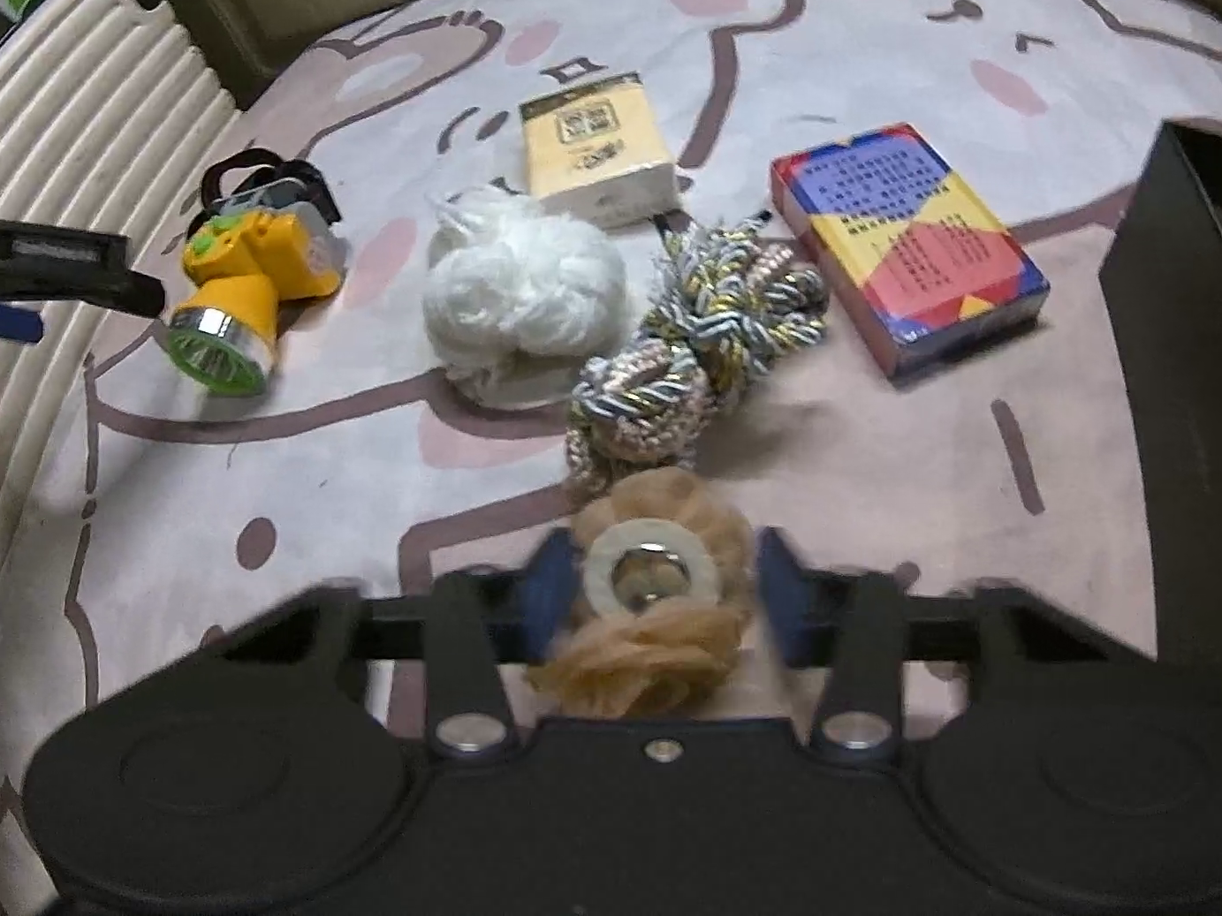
I'm curious how wide the yellow box at (599, 160) is. Give it in mm. Roughly is fine. Just the number. -> 50
I'm curious how wide the white yarn ball at (525, 280) is. Give it in mm. Roughly is fine. Just the number. -> 61
What's the distance between the yellow box at (599, 160) and the colourful card box at (928, 276)? Give it in mm. Roughly is fine. Just the number. -> 121
